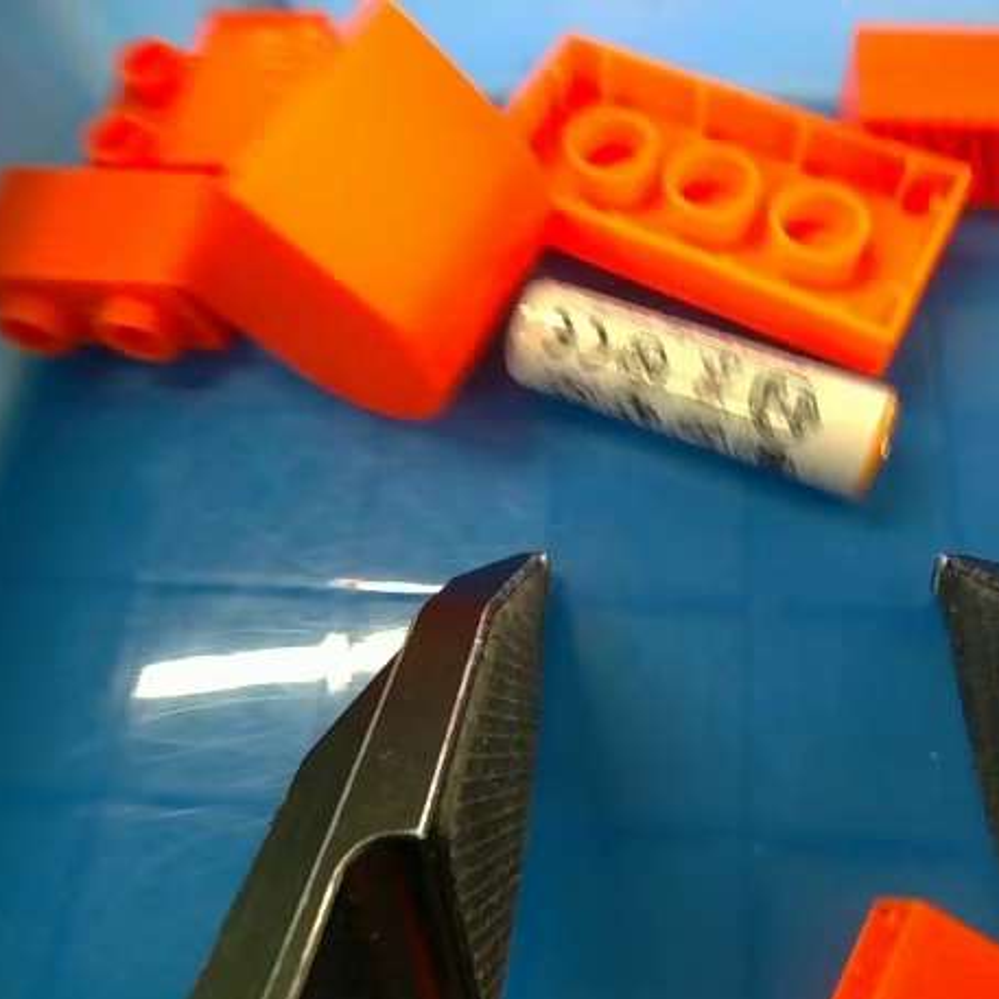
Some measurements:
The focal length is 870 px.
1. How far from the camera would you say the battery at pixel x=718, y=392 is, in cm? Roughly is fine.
11 cm
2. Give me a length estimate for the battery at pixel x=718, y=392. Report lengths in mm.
51 mm
